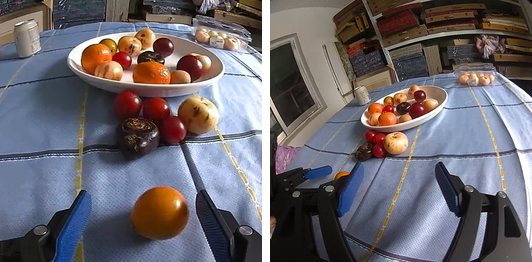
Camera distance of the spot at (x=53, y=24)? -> 1.157 meters.
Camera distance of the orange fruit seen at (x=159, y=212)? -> 0.105 meters.
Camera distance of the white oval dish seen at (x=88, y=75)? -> 0.219 meters.
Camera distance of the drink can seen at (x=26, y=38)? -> 0.357 meters.
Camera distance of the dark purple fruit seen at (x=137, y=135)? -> 0.171 meters.
